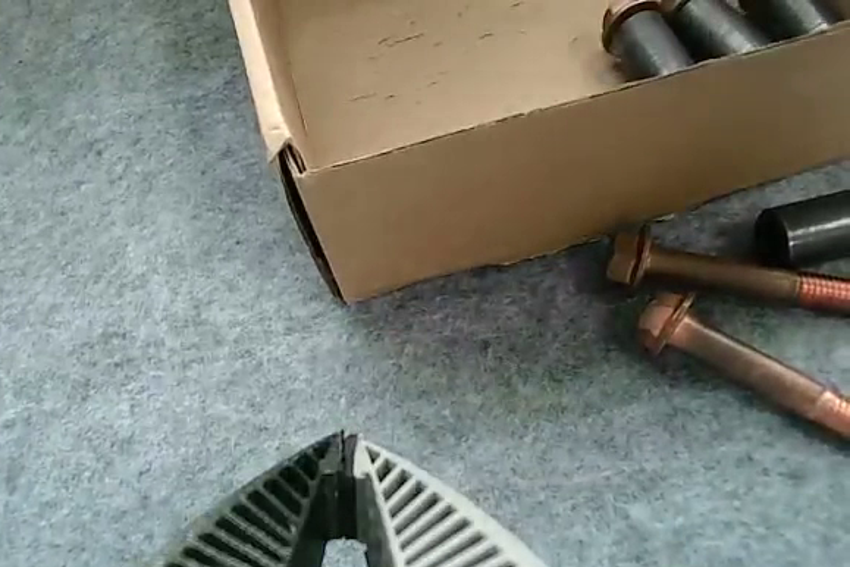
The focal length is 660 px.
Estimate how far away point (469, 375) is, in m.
0.184
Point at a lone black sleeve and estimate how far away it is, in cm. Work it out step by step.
Position in the image: (805, 226)
Edges: (798, 202), (813, 265)
Size in pixels = √((813 - 798)² + (265 - 202)²) = 65 px
True size ≈ 1.7 cm
Distance = focal length · true size / size in pixels = 660 · 1.7 / 65 = 17.3 cm
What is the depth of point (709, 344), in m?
0.164
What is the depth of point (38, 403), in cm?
20.4
